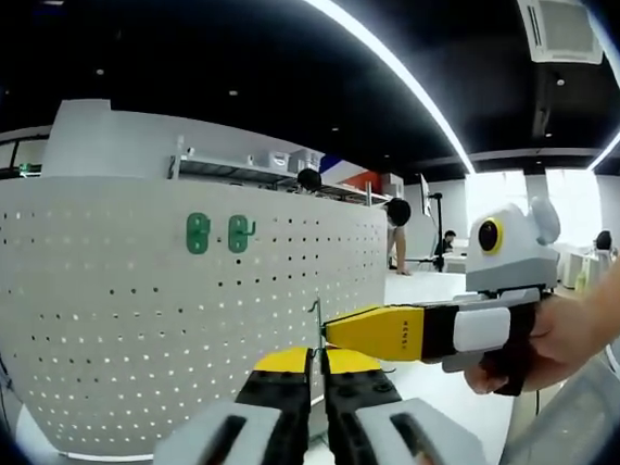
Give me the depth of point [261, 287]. Around 286 millimeters.
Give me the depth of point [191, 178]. Around 2340 millimeters.
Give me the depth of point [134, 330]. Around 174 millimeters.
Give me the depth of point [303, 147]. Around 3647 millimeters.
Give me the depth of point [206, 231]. Around 239 millimeters.
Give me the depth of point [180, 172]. Around 2155 millimeters.
